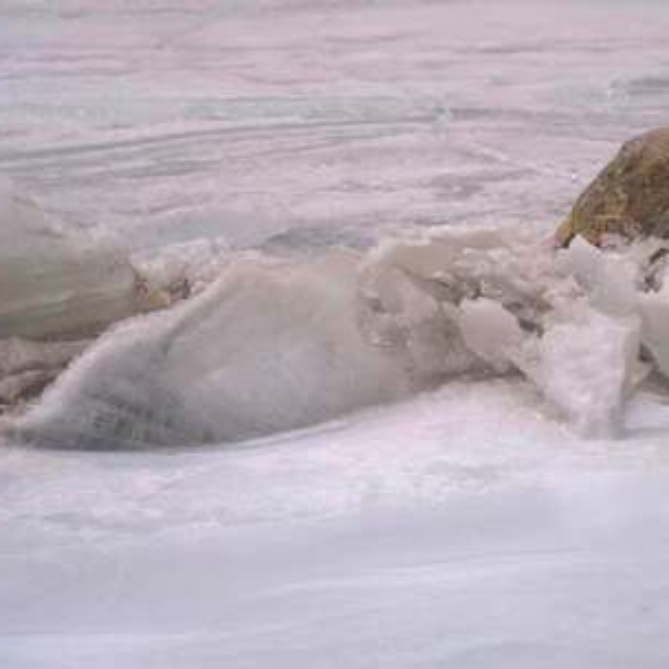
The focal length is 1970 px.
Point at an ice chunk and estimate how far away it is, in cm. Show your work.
Pixel: (225, 364)
Opposite edges: (18, 425), (357, 328)
Size in pixels = sqrt((357 - 18)^2 + (425 - 328)^2) = 353 px
Real size ≈ 85.2 cm
Depth = focal length * real size / size in pixels = 1970 * 85.2 / 353 = 475.5 cm
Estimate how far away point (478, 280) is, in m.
5.140
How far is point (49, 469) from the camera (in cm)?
441.3
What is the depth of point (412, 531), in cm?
405.8
